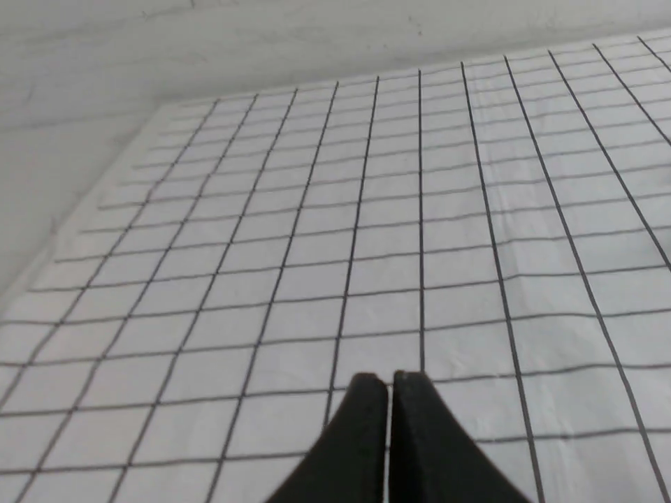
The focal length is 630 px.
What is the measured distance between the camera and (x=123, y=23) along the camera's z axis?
0.742m

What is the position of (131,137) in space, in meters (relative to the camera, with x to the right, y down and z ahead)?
(-0.219, -0.122, 0.699)

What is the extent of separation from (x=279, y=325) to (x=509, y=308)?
0.432 ft

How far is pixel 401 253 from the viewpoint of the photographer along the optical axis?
1.337ft

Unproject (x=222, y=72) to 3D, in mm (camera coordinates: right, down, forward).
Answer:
(-133, -213, 763)

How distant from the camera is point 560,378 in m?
0.296

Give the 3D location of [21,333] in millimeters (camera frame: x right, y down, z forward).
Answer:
(-196, 52, 410)

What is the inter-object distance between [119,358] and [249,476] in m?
0.129

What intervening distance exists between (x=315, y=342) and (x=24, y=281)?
0.789ft

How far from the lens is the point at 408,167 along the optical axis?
507 millimetres

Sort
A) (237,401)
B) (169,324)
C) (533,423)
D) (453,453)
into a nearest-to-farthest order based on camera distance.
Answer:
(453,453), (533,423), (237,401), (169,324)

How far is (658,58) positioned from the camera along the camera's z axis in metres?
0.598

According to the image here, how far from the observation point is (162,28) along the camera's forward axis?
29.17 inches

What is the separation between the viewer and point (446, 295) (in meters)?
0.363

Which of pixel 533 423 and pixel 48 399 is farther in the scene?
pixel 48 399

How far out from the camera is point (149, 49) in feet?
2.482

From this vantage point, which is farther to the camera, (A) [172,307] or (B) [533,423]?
(A) [172,307]

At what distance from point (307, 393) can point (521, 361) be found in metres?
0.109

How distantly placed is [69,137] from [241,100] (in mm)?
194

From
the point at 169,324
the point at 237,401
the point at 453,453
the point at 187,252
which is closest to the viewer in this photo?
the point at 453,453

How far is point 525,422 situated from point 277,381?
5.02 inches

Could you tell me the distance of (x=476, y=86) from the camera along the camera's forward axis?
0.625 m

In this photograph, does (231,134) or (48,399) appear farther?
(231,134)
